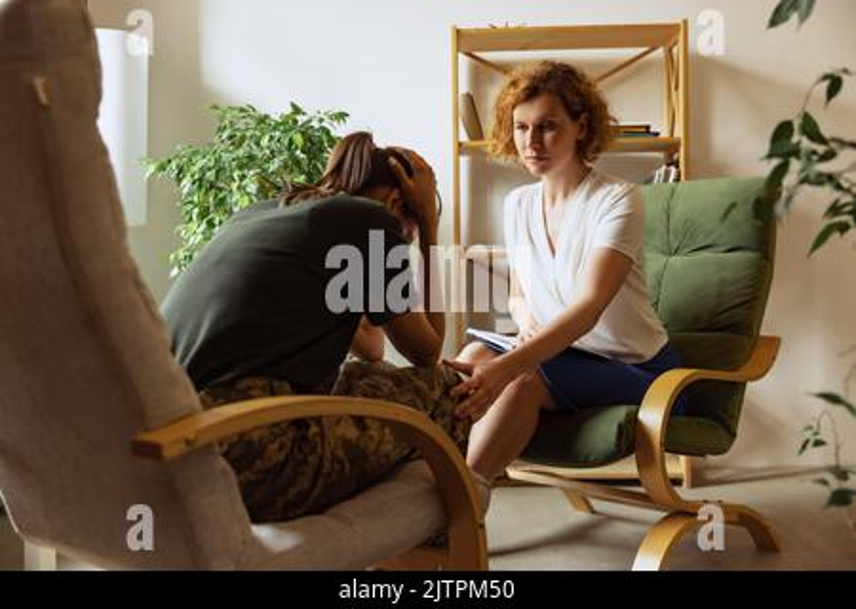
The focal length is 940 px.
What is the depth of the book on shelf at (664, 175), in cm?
305.5
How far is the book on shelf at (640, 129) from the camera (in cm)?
306.1
